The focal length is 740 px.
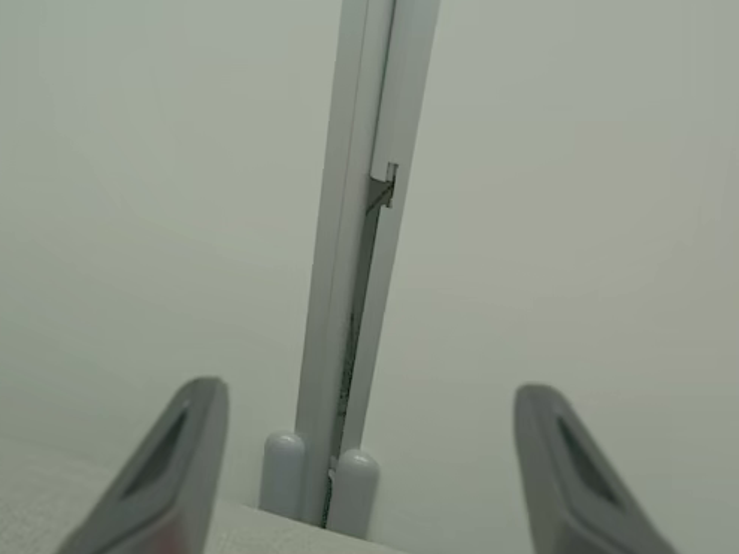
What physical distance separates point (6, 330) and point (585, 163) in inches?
21.67

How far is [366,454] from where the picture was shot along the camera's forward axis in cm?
64.3

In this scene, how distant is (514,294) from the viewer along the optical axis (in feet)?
1.848

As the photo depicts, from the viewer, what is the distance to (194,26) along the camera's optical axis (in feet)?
1.864

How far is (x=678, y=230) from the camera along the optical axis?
20.43 inches

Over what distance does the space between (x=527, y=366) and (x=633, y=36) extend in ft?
0.814

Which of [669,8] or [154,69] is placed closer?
[669,8]

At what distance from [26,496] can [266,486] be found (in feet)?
1.081

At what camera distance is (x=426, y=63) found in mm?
533

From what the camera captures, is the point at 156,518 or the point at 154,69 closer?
the point at 156,518

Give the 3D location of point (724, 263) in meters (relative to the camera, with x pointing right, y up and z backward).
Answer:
(0.253, 0.010, -0.516)

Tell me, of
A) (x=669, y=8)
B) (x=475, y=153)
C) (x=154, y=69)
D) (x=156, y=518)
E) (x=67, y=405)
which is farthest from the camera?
(x=67, y=405)

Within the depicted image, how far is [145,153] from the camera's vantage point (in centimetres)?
60.9

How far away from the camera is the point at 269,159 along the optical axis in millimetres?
584

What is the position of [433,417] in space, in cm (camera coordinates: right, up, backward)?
(5.5, -12.0, -61.4)

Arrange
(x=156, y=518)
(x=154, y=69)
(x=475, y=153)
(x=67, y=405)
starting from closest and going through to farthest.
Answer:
(x=156, y=518), (x=475, y=153), (x=154, y=69), (x=67, y=405)

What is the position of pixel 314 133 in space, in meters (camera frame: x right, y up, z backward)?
(-0.042, 0.108, -0.569)

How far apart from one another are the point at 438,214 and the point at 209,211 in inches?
7.49

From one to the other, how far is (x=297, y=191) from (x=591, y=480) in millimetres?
516

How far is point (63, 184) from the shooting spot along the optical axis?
637mm

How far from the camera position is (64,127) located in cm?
62.0

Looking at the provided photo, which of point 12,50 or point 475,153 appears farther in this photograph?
point 12,50

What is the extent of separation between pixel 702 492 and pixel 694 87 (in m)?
0.315
